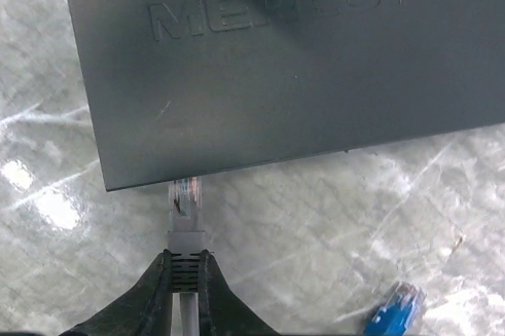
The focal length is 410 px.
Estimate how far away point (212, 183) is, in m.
0.161
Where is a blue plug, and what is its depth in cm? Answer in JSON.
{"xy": [395, 311], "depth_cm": 17.3}
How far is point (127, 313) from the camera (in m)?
0.089
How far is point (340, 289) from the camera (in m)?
0.171
